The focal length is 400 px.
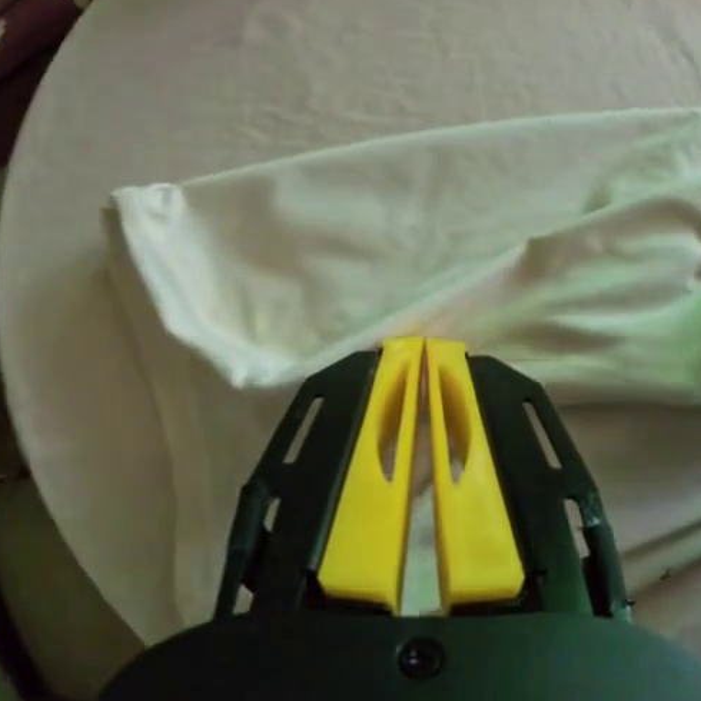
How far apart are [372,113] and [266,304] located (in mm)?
117

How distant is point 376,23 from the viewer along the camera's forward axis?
8.01 inches

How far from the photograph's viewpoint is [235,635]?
51 millimetres

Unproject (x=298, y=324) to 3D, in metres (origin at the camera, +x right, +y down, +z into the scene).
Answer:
(-0.024, -0.012, 0.186)

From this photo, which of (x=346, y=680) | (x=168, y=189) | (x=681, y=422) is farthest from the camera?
(x=168, y=189)

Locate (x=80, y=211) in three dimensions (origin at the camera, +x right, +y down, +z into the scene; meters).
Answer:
(-0.177, -0.086, 0.221)

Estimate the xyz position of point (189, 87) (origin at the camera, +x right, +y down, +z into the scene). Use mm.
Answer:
(-110, -165, 218)

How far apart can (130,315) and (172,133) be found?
11.2 centimetres

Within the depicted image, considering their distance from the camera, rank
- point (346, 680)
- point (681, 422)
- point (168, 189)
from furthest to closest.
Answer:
1. point (168, 189)
2. point (681, 422)
3. point (346, 680)

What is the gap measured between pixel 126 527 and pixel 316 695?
207mm

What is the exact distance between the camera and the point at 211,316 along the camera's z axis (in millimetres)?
189

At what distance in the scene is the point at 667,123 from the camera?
172mm

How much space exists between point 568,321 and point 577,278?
2.4 cm

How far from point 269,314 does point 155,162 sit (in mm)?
128

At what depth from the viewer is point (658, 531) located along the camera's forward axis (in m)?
0.14

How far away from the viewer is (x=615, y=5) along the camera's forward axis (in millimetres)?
183

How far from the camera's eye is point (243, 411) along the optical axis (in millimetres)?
190

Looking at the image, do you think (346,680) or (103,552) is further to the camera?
(103,552)

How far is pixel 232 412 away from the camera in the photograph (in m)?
0.19

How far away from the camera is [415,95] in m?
0.19

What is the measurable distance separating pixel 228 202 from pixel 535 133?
0.17 metres

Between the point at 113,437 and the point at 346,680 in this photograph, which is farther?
the point at 113,437

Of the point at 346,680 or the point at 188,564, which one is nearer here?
the point at 346,680
